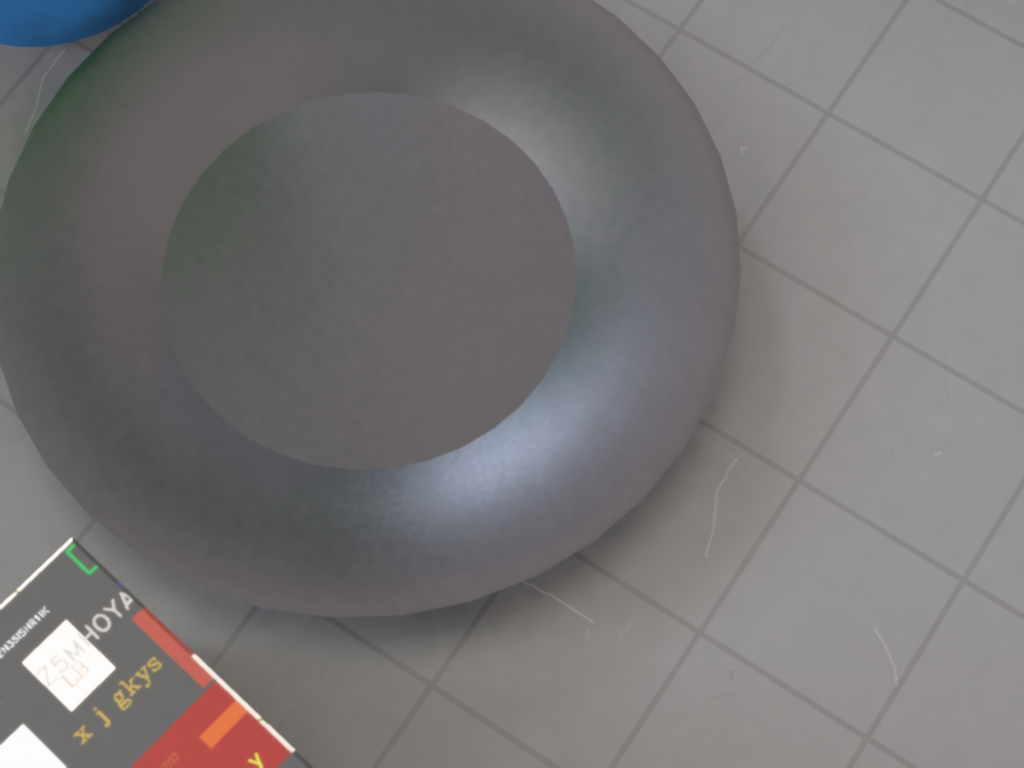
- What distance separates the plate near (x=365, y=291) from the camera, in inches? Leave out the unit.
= 19.3
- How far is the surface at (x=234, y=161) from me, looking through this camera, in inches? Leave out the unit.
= 19.8
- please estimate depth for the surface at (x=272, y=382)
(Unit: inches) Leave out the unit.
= 19.0
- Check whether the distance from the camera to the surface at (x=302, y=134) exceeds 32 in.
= nope
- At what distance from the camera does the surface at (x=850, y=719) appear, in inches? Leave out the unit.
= 17.9
